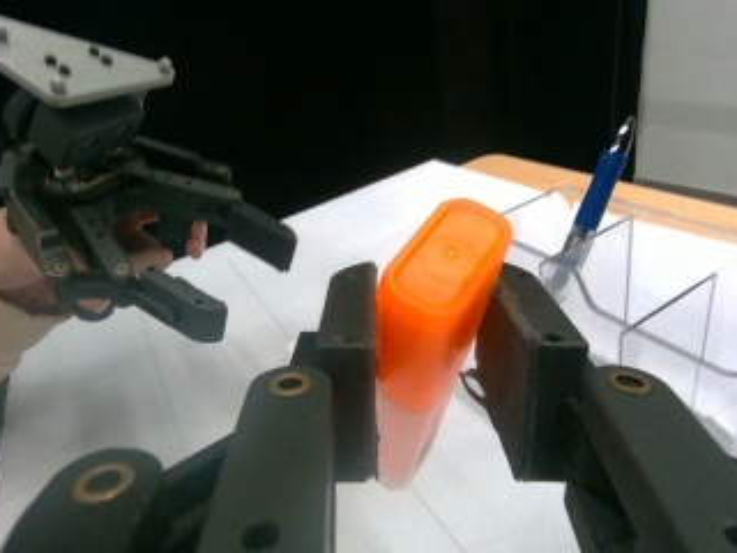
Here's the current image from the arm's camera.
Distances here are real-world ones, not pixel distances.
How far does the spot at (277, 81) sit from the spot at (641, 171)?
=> 1356 millimetres
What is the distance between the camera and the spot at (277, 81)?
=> 1039 millimetres
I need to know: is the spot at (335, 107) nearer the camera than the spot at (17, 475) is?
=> no
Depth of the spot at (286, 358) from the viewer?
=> 355 millimetres
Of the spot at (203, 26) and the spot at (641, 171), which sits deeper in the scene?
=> the spot at (641, 171)
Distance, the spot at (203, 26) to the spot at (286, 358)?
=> 816 millimetres
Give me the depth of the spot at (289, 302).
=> 420 millimetres
